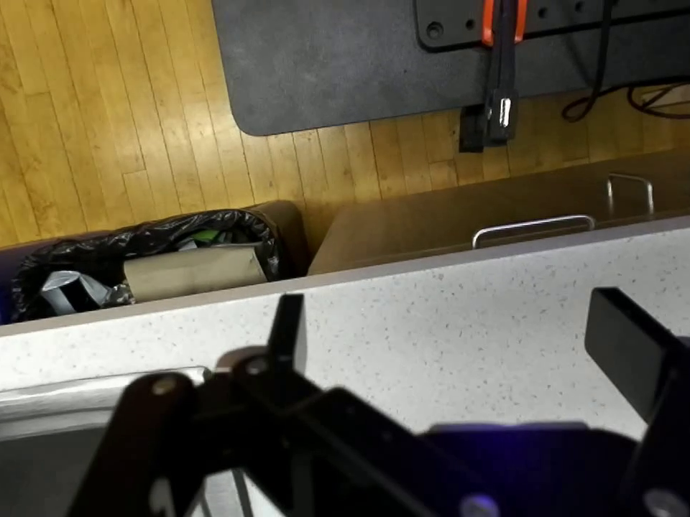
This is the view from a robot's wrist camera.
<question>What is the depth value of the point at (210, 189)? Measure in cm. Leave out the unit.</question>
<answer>129.7</answer>
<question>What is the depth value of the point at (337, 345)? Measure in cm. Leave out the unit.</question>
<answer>35.6</answer>
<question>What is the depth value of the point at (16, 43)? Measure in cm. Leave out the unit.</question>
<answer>124.9</answer>
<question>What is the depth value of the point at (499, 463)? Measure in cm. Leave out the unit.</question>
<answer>8.8</answer>
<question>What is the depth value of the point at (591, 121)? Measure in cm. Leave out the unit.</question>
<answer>119.3</answer>
